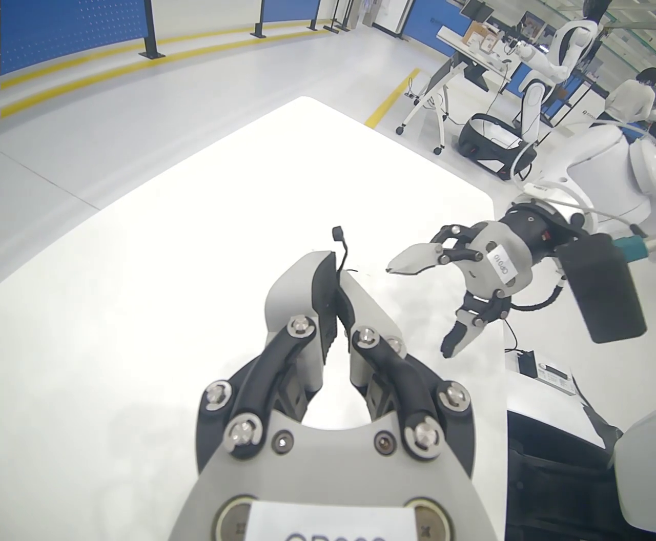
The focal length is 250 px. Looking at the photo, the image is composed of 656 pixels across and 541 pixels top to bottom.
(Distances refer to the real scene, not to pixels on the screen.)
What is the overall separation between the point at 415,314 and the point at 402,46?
5979 mm

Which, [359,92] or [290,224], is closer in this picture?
[290,224]

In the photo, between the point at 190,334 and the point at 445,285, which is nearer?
the point at 190,334

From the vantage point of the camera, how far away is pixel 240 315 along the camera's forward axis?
28.1cm

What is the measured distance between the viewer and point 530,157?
6.854 feet

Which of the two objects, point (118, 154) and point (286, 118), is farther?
point (118, 154)

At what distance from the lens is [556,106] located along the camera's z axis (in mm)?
3583

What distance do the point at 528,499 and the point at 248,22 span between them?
149.49 inches

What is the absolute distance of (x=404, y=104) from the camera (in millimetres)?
2640

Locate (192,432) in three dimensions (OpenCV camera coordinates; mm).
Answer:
(-126, 145, 211)

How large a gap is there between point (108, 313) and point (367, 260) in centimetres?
32.7

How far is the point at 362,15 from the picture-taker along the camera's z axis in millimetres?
4365

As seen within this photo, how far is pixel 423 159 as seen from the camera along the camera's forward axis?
646mm

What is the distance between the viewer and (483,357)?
1.153 ft

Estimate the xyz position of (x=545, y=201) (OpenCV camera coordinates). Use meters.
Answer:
(0.196, -0.064, 0.218)

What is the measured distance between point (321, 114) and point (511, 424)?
951 mm

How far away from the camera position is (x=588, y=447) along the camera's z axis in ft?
1.90
